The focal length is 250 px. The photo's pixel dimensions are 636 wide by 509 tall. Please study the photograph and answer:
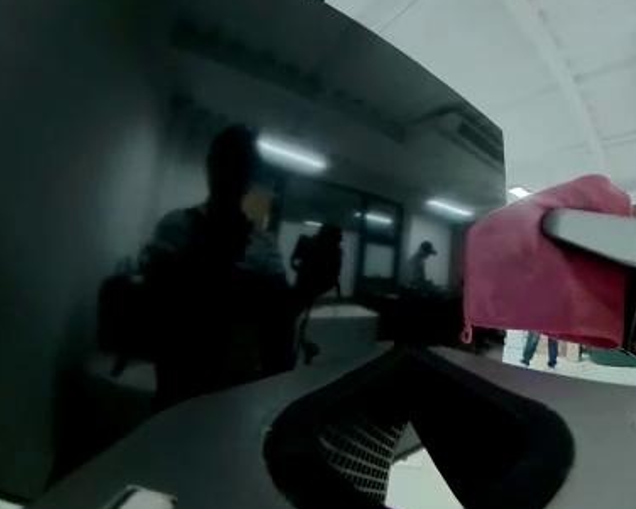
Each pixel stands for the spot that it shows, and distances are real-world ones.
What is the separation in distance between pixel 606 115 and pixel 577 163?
1154mm

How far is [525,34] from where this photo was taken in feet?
2.968

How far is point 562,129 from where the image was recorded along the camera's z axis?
1.631 meters

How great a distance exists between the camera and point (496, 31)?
984mm

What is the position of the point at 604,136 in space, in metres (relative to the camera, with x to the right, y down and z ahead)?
(2.987, -1.204, 1.411)

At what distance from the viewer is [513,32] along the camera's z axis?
0.936m

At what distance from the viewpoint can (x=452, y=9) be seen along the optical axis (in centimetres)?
96.6

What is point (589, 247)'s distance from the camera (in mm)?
101

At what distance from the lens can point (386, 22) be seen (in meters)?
1.230

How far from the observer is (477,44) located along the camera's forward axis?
1147 mm

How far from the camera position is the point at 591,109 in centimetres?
120.3

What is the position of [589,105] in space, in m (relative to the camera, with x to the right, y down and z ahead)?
(2.356, -1.305, 1.184)

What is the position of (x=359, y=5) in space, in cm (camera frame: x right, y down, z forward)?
(14.4, -154.2, 115.8)
